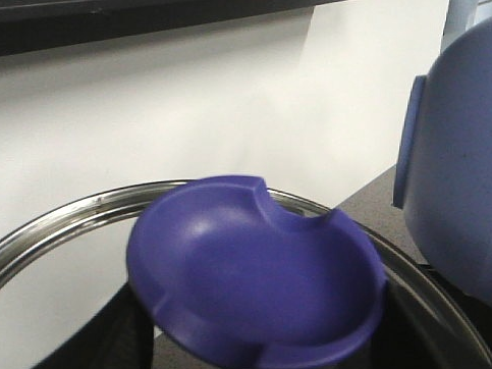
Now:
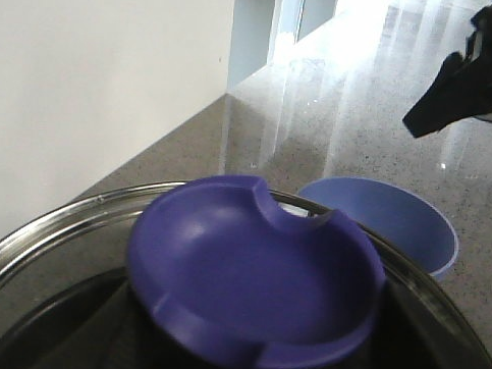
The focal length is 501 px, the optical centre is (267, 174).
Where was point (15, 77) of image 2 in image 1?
[291, 135]
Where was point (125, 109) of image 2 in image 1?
[349, 159]
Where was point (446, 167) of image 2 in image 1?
out of view
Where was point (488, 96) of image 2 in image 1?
out of view
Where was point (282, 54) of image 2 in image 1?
hidden
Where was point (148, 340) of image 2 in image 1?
on the gripper
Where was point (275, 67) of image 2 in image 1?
hidden
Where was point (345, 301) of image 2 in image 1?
on the gripper
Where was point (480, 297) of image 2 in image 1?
out of view
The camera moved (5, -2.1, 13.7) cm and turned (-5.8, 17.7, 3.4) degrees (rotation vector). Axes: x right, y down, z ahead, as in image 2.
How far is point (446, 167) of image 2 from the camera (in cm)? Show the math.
Match in image 1: out of view, so can't triangulate
Depth by eye ≈ 70.0 cm
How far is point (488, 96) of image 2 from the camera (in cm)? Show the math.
Match in image 1: out of view, so can't triangulate
Depth by eye ≈ 37.4 cm
